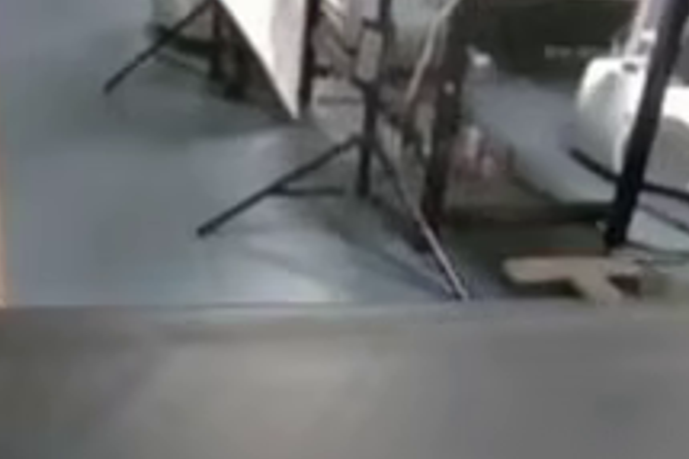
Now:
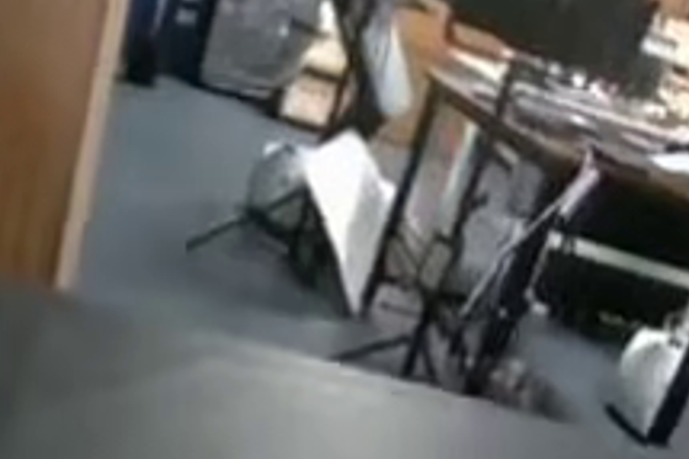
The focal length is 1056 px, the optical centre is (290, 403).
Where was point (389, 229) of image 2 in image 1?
[310, 14]
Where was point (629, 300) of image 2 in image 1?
[572, 28]
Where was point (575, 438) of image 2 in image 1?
[590, 320]
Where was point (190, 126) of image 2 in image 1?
out of view
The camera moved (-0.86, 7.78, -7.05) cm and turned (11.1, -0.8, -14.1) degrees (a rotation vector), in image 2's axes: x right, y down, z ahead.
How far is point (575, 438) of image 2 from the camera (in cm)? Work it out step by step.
In image 1: (590, 320)
Lens distortion: small
Without the rotation = (590, 320) rotated by (-11.1, 0.8, 14.1) degrees = (595, 602)
Shift in y = 602 - 438 = 164 px
Pixels from centre = 602 - 403 = 199 px
Depth = (focal length * move down - pixels from centre * move ahead) / shift = (1056 * 7.78 - 199 * (-7.05)) / 164 = (8215.68 - (-1402.95)) / 164 = 9618.63 / 164 = 58.7 cm
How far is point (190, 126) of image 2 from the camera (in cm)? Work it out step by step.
In image 1: out of view, so can't triangulate
Estimated depth ~ 506.6 cm
